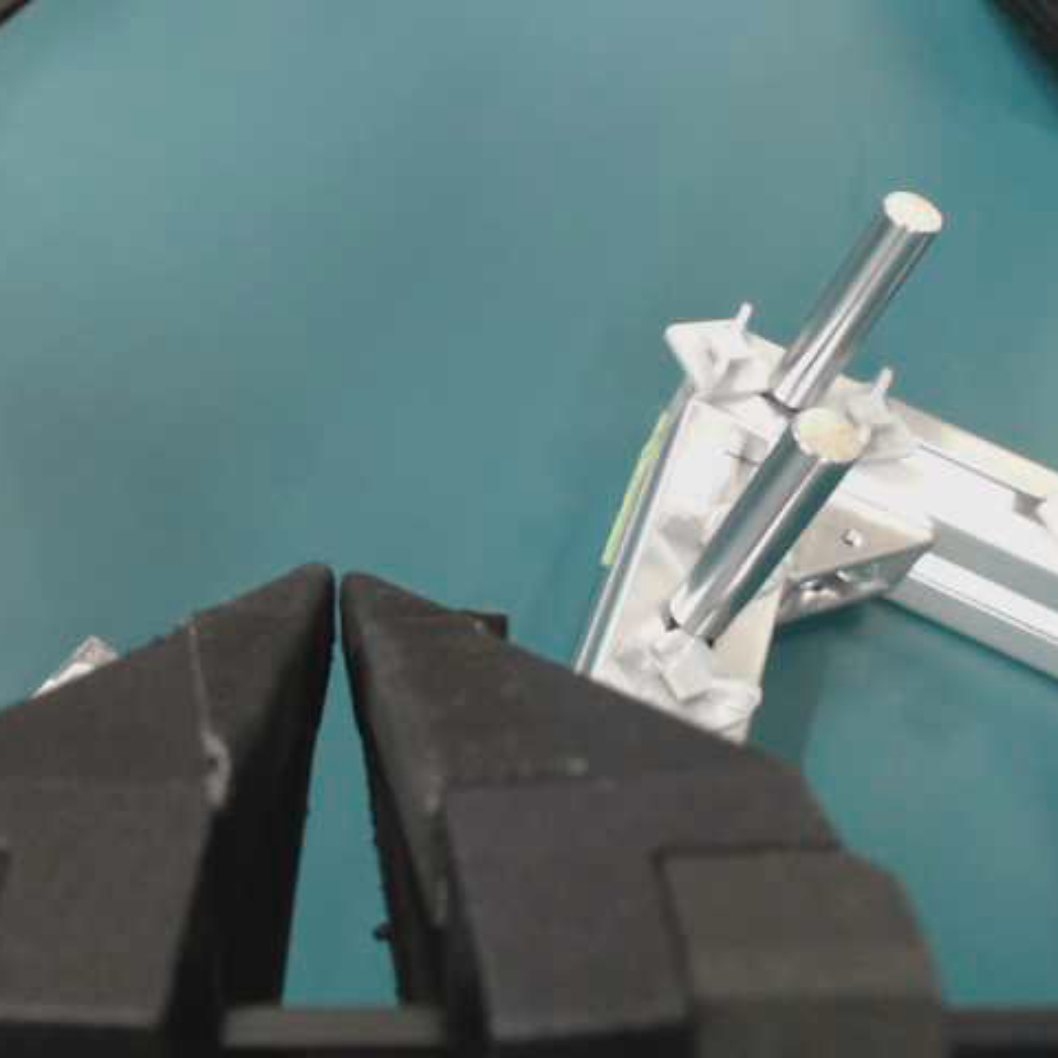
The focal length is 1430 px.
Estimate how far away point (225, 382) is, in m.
0.32
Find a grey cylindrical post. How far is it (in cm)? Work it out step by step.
Position in the image: (909, 221)
Endpoints: (830, 285), (877, 317)
Size in pixels = sqrt((877 - 830)^2 + (317 - 285)^2) = 57 px
Actual size ≈ 1.1 cm
Distance = focal length * actual size / size in pixels = 1430 * 1.1 / 57 = 27.6 cm
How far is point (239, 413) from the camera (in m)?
0.31
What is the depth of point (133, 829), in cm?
7.9
